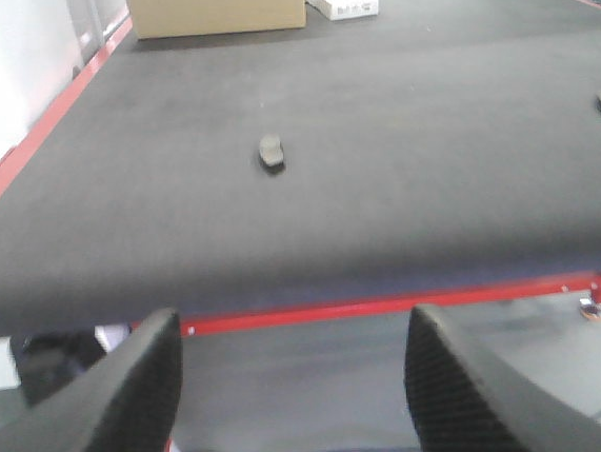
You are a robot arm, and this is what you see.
Give me the range from the camera to the surface at (x=200, y=138). Answer: 32.6 in
What's the distance from my viewpoint to the surface at (x=363, y=139)? Answer: 30.9 in
Along the viewing direction, how far away is the surface at (x=41, y=66)? Answer: 40.7 in
Now find how far the surface at (x=253, y=63) is from the surface at (x=200, y=138). Answer: 15.3 in
Using depth, how far is the surface at (x=308, y=166) from the surface at (x=363, y=139)? Answer: 4.5 in
